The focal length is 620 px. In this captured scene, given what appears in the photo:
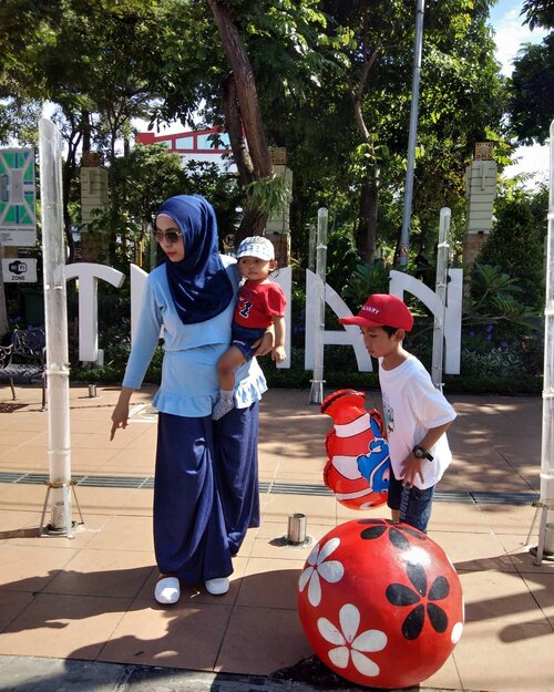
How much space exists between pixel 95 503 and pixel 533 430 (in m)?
4.68

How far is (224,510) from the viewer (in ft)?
10.5

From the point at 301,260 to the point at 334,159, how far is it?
3506mm

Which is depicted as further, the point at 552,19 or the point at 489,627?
the point at 552,19

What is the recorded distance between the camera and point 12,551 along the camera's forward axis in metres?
3.59

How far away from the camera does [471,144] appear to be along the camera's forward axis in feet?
52.4

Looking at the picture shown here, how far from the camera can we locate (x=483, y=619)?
9.63 feet

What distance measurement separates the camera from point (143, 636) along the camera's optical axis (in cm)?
276

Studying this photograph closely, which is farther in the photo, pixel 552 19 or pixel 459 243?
pixel 459 243

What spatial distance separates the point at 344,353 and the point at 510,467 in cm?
423

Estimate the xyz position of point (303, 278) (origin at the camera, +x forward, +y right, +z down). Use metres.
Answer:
(14.62, 0.62, -1.60)

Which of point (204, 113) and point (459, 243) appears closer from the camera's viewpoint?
point (204, 113)

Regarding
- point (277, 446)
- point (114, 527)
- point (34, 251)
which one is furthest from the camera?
point (34, 251)

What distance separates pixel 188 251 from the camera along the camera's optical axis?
2.88m

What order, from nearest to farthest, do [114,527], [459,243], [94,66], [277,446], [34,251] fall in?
[114,527]
[277,446]
[94,66]
[34,251]
[459,243]

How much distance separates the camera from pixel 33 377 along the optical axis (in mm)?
8633

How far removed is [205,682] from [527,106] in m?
13.1

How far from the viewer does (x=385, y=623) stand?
7.18ft

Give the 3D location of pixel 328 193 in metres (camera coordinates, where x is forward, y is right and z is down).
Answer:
(19.36, 1.61, -4.78)

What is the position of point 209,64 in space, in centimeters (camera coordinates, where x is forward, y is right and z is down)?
(1057, -115, -481)

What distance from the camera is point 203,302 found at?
2928 mm

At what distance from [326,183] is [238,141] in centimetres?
766

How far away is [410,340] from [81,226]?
7.15 metres
